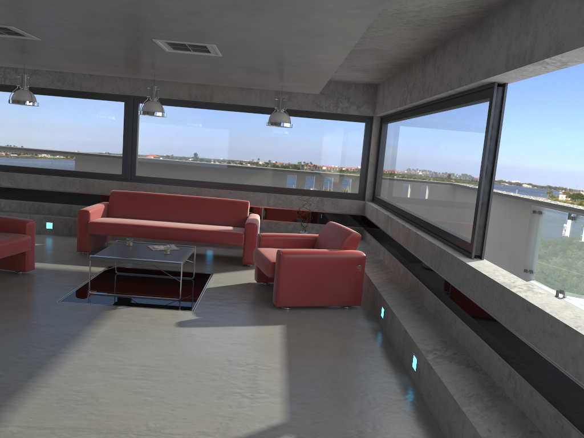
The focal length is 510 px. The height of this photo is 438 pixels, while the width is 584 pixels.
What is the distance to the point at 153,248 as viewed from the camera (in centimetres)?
619

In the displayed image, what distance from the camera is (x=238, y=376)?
3.92 metres

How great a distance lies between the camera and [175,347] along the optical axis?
14.3 ft

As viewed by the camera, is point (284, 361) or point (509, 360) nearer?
point (509, 360)

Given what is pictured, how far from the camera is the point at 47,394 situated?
11.2 ft

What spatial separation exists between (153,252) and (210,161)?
3.31 m

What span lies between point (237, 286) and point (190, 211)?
2129 mm

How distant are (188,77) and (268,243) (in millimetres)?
2634

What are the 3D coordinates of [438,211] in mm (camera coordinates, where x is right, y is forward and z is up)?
(1612, 5572, 79)

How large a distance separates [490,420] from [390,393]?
3.22 feet

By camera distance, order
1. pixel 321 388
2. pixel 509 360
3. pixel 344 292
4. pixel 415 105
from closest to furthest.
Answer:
pixel 509 360, pixel 321 388, pixel 344 292, pixel 415 105

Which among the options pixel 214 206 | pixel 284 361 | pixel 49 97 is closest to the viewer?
pixel 284 361

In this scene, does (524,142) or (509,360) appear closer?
(509,360)

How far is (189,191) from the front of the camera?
8.90 m

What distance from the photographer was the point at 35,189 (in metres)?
8.83

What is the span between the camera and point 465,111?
4.98 metres

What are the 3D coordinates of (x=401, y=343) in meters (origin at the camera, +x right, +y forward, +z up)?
(0.98, 4.54, -1.12)

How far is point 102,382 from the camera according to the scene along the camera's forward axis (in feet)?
12.0

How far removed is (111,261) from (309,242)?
247 centimetres

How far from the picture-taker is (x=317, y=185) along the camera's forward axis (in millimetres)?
9101

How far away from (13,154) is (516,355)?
8717 millimetres

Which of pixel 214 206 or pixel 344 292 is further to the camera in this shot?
pixel 214 206

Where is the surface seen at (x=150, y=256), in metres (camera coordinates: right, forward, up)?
(-1.63, 5.82, -0.43)
